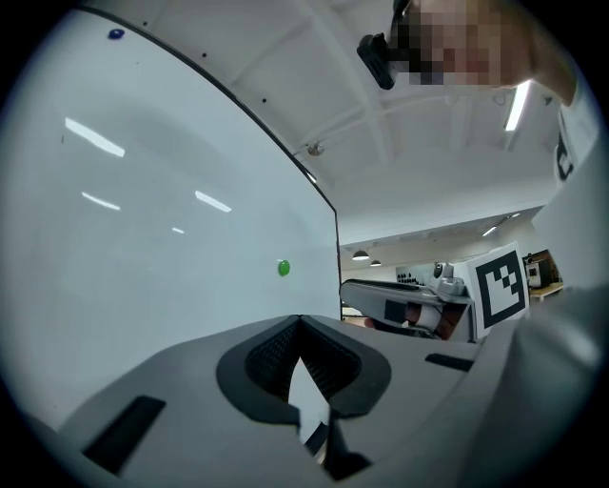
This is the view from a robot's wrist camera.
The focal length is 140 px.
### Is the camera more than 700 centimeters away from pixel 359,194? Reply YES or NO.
NO

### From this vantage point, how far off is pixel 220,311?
approx. 16.0 centimeters

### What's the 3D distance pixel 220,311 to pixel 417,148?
approx. 374.9 centimeters

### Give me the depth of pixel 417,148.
approx. 215.9 centimeters

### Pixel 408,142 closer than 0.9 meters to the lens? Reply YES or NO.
NO

